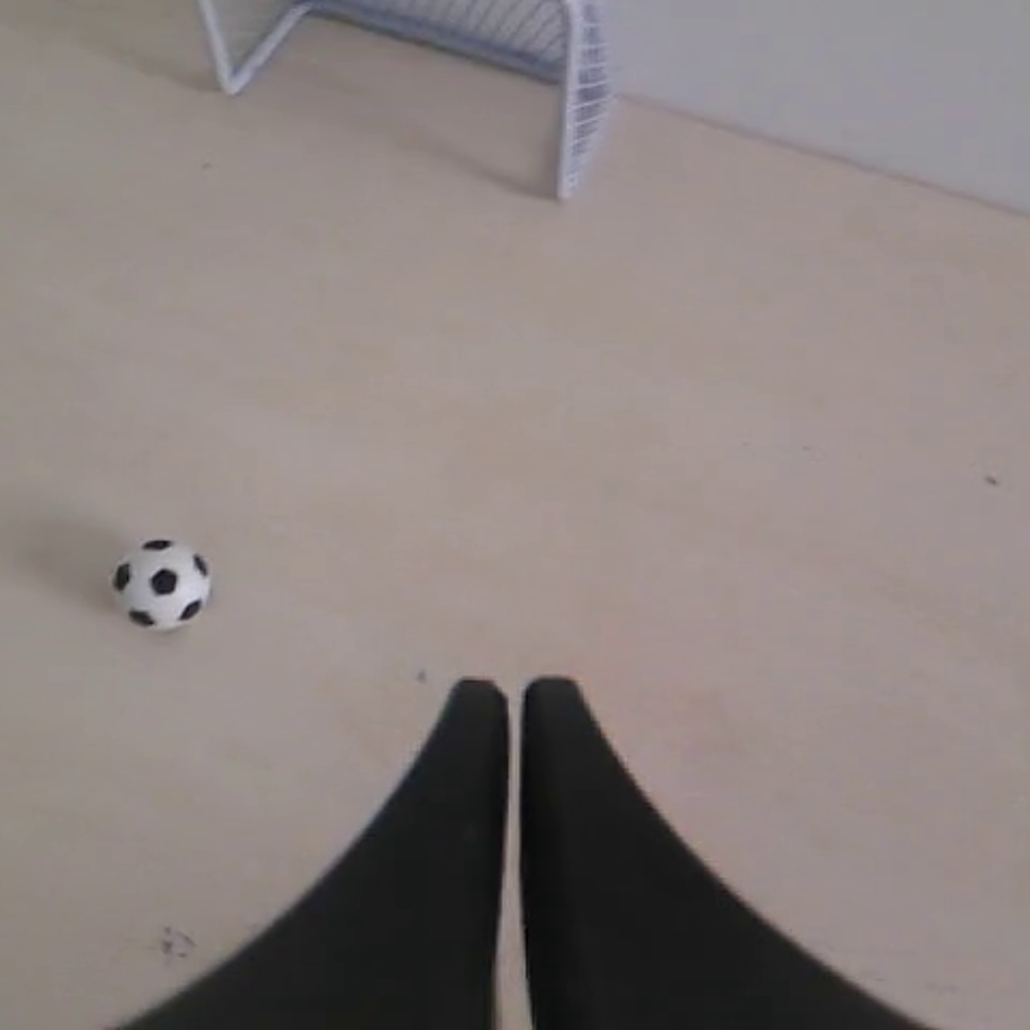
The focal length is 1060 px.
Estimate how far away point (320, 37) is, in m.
0.61
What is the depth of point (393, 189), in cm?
55.4
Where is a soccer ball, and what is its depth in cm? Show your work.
Pixel: (162, 584)
Endpoints: (138, 547), (188, 622)
Size in the image = sqrt((188 - 138)^2 + (622 - 547)^2) = 90 px
True size ≈ 3.4 cm
Depth = focal length * true size / size in the image = 1060 * 3.4 / 90 = 40.0 cm
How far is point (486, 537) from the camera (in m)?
0.45
